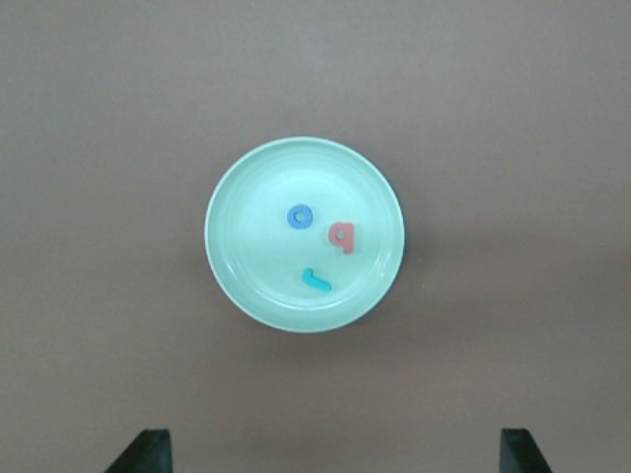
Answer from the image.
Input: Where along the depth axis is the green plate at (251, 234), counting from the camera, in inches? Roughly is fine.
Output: It's 23 inches away.
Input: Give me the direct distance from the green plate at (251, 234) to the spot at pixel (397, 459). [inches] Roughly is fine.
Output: roughly 12 inches
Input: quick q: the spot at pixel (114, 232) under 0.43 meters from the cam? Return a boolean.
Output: false
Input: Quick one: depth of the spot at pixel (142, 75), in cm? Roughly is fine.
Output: Looks like 56 centimeters.
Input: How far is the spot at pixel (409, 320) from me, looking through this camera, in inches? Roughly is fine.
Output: 23 inches, roughly.
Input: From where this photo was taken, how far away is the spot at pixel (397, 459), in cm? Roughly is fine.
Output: Its depth is about 62 centimeters.
